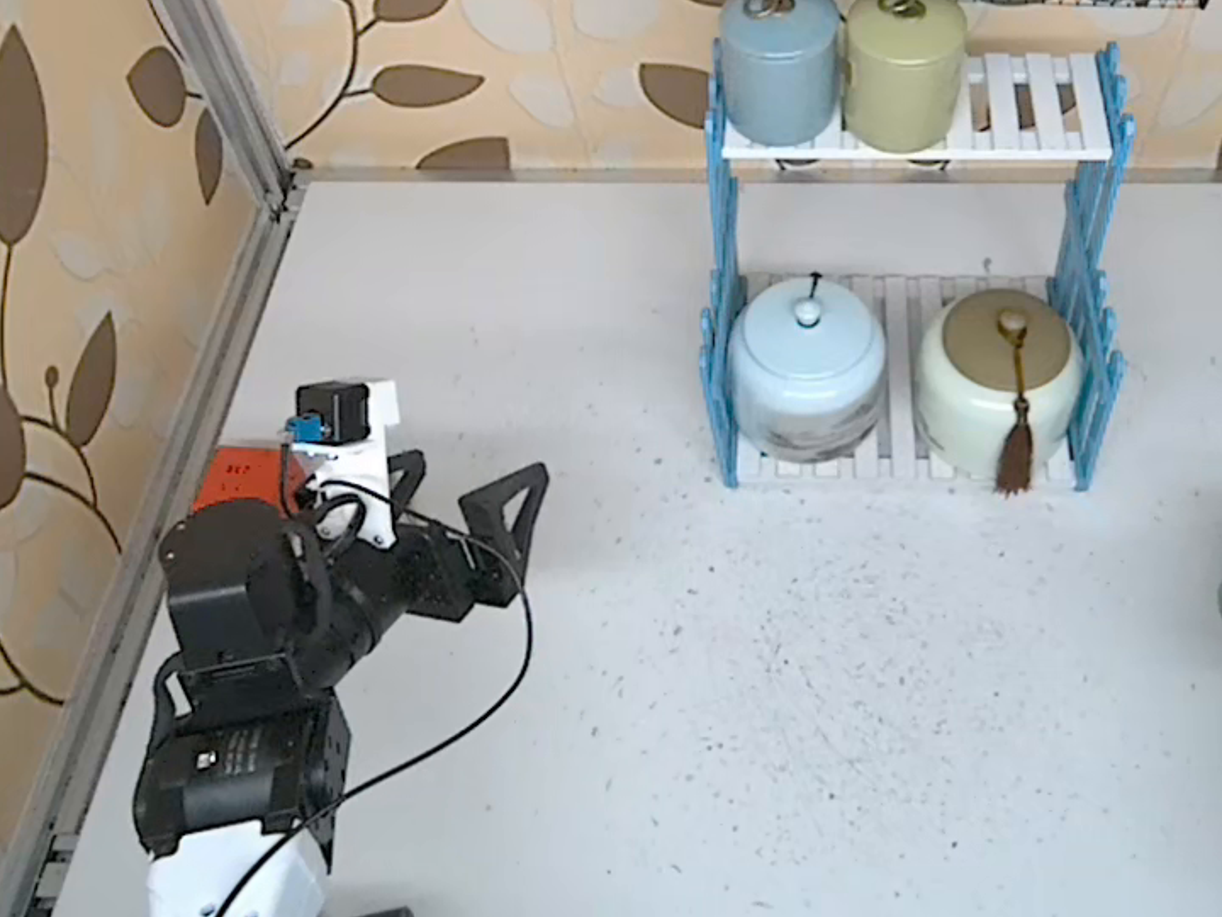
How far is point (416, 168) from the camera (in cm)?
127.5
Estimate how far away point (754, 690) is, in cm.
91.0
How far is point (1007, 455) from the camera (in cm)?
95.2
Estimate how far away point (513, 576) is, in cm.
70.8
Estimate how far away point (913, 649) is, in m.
0.928
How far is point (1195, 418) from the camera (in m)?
1.050
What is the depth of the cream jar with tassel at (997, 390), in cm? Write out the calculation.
True span ≈ 16.2 cm
Opposite edges: (997, 286), (997, 493)
Span in pixels = 493 - 286 = 207 px
Focal length ≈ 1250 px
Depth = focal length * true span / span in pixels = 1250 * 16.2 / 207 = 97.8 cm
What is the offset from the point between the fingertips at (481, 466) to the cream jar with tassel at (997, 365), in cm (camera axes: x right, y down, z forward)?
34.9, -5.5, 15.2
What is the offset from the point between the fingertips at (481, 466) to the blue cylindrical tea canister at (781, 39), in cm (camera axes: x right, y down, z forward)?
18.8, -27.3, 2.8
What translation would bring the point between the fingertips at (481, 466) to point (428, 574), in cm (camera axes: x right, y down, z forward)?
-0.5, 4.7, -9.6
